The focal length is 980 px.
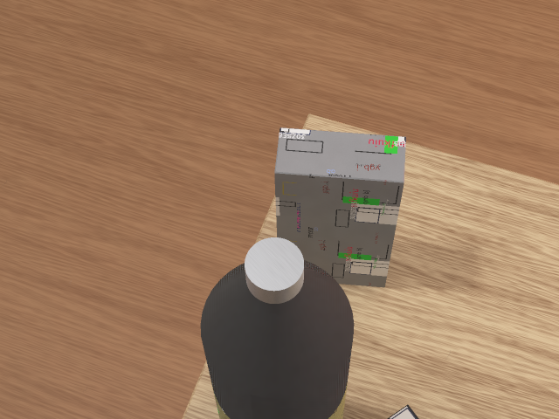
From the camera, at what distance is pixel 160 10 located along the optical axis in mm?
2142

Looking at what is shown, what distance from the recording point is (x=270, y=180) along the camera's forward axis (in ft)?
6.316

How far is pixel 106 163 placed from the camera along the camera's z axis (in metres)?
1.950

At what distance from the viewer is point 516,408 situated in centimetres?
77.6

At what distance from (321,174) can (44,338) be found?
120.6 centimetres

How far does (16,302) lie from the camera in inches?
71.07

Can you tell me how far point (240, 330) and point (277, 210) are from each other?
0.218 meters

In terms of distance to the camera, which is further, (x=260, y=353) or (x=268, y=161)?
(x=268, y=161)

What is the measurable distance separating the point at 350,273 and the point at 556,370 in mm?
183

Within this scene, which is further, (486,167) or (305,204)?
(486,167)

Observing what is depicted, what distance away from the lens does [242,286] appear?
0.519m

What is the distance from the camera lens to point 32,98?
2.032 meters

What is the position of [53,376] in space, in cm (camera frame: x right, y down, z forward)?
(-39.9, 29.6, 173.4)

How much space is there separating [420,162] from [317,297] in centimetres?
39.0

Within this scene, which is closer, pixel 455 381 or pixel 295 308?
pixel 295 308

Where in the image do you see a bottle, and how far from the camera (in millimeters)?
[278, 337], 516 millimeters

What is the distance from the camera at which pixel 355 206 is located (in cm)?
71.3

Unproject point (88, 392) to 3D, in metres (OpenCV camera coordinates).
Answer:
(-0.335, 0.321, 1.718)
